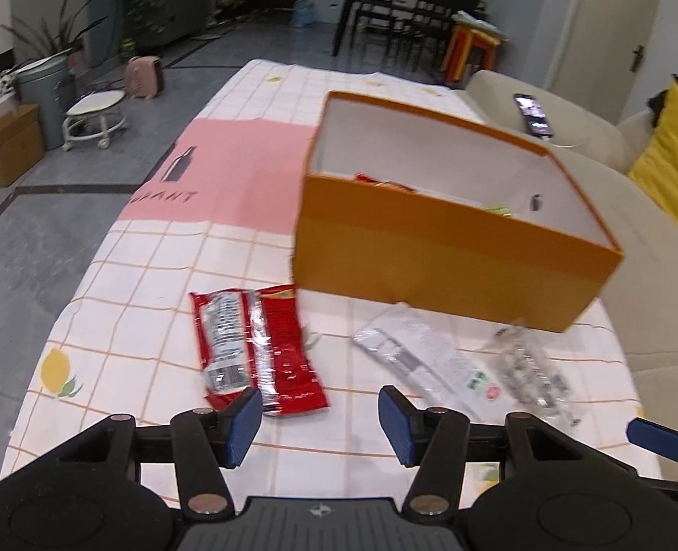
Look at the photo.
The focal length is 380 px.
> camera to the point at (x=596, y=226) distance pls
Report lengths in m. Just the number.
0.3
> Depth to the point at (x=522, y=348), please. Report lengths in m. Just the number.
0.3
> For this image, determine the depth of the point at (x=322, y=63). Report lengths in m. Just the number.
2.6
